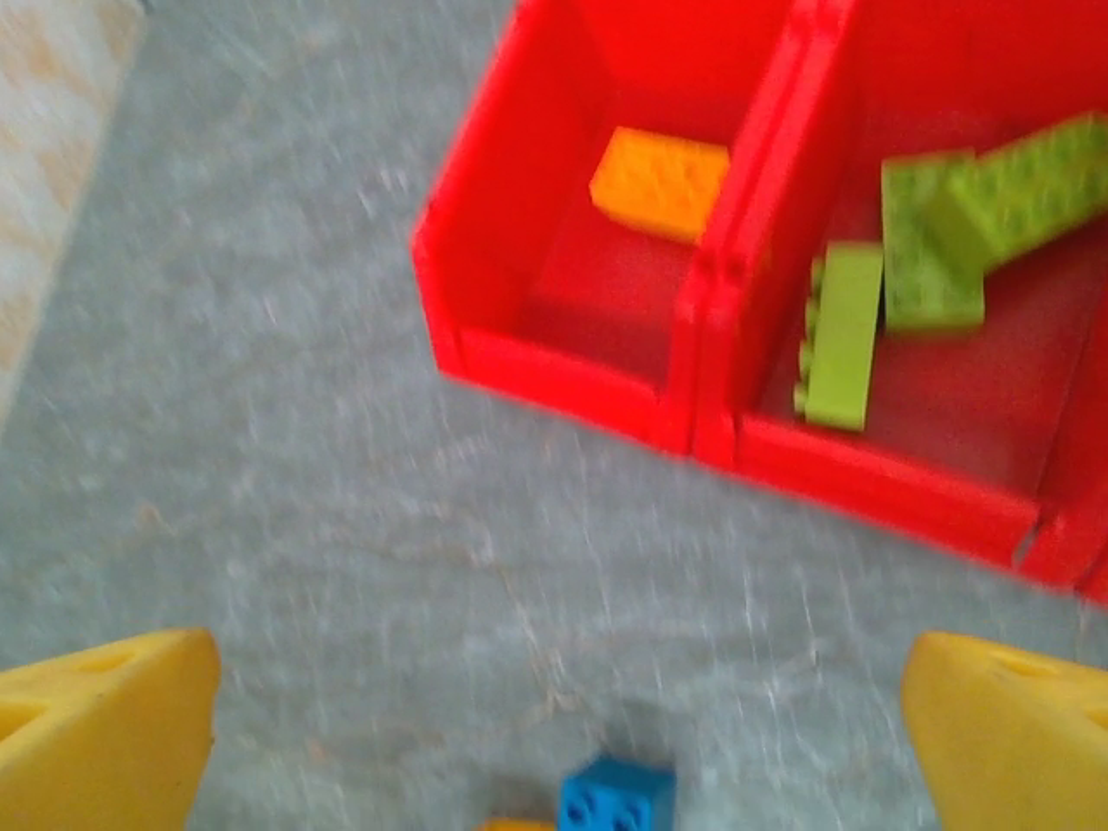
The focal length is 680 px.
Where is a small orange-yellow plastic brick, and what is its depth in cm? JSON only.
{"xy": [655, 182], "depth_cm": 28.9}
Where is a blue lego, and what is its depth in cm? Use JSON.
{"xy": [613, 795], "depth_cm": 22.3}
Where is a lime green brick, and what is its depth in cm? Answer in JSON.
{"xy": [840, 312], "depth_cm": 23.6}
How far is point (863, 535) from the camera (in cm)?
24.9
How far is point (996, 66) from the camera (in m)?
0.233
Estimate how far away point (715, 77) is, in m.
0.295
